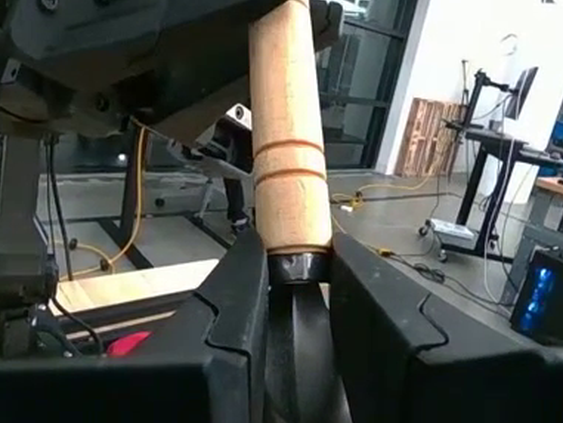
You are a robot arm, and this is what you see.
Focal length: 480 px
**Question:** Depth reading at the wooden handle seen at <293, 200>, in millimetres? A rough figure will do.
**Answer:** approx. 101 millimeters

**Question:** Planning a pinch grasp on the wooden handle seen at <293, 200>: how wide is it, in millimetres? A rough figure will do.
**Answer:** approx. 15 millimeters

